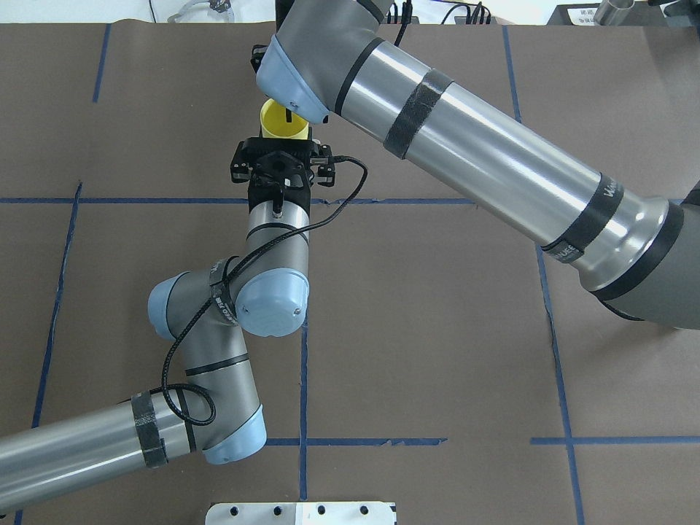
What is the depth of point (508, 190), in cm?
41.4
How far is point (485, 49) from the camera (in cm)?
102.3
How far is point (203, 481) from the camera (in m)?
0.736
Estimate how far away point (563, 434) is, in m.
0.764
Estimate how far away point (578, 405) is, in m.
0.781
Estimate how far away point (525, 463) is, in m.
0.751
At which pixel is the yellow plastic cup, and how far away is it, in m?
(275, 125), 0.739 m
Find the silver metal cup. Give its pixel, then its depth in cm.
(609, 12), 107.7 cm
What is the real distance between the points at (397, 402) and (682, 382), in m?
0.446
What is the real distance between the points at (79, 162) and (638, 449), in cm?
103.4
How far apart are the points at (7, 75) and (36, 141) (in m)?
0.169
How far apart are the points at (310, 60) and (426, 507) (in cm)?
62.0
